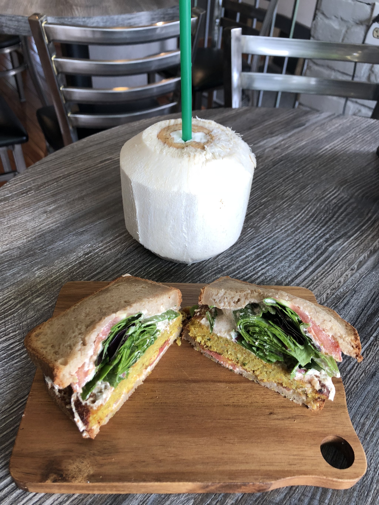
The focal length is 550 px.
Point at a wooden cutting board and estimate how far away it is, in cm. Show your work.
Pixel: (186, 430)
Edge pixels: (19, 430), (353, 430)
Apparent size = 353 − 19 = 334 px
Physical size ≈ 22.3 cm
Distance = focal length × physical size / apparent size = 550 × 22.3 / 334 = 36.7 cm
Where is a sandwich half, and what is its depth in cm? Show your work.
Pixel: (272, 339)
Edge pixels: (192, 308), (360, 360)
Apparent size = √((360 − 192)² + (360 − 308)²) = 176 px
Physical size ≈ 12.9 cm
Distance = focal length × physical size / apparent size = 550 × 12.9 / 176 = 40.3 cm
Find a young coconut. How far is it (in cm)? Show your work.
Pixel: (185, 189)
Edge pixels: (178, 261), (193, 119)
Apparent size = √((193 − 178)² + (261 − 119)²) = 143 px
Physical size ≈ 11.1 cm
Distance = focal length × physical size / apparent size = 550 × 11.1 / 143 = 42.7 cm
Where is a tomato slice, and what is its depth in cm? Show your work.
Pixel: (320, 335)
Edge pixels: (291, 303), (341, 360)
Apparent size = √((341 − 291)² + (360 − 303)²) = 76 px
Physical size ≈ 5.5 cm
Distance = focal length × physical size / apparent size = 550 × 5.5 / 76 = 39.8 cm
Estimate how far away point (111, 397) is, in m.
0.377
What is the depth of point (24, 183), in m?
0.564
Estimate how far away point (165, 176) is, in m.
0.410
